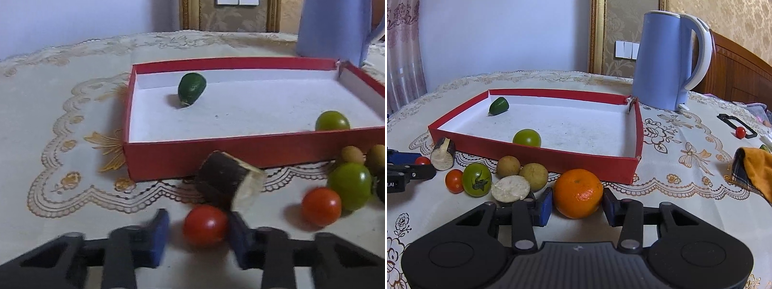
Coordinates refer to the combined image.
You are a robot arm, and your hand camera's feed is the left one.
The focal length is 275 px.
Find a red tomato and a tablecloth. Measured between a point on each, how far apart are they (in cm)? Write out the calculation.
Red tomato: at (205, 225), depth ≈ 15.1 cm
Tablecloth: at (5, 138), depth ≈ 26.0 cm
Offset in the image plane ≈ 23.6 cm
Depth offset = 26.0 - 15.1 = 10.9 cm
Straight-line distance = sqrt(offset in the image plane^2 + depth offset^2) = sqrt(23.6^2 + 10.9^2) = 26.0 cm
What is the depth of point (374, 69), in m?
0.487
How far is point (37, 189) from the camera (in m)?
0.197
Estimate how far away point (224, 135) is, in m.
0.258
